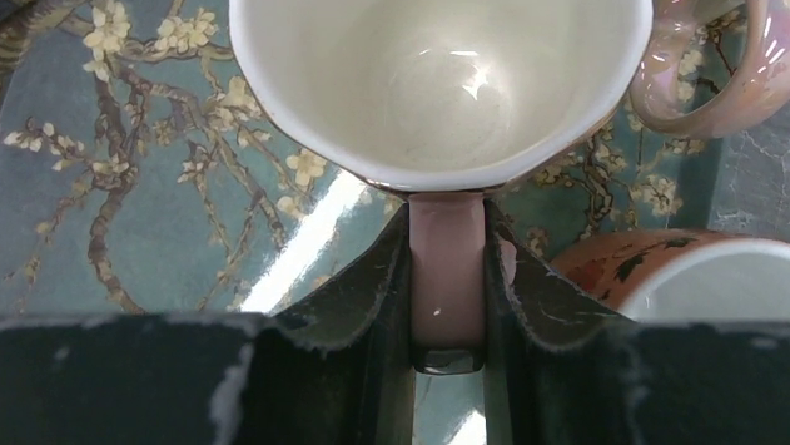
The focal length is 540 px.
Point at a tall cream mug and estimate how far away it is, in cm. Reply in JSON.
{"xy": [441, 8], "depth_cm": 15.2}
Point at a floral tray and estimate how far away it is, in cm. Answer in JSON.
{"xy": [139, 202], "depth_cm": 22.0}
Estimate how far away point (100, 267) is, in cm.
21.7
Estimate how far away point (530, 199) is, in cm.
22.6
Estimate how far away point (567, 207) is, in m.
0.23
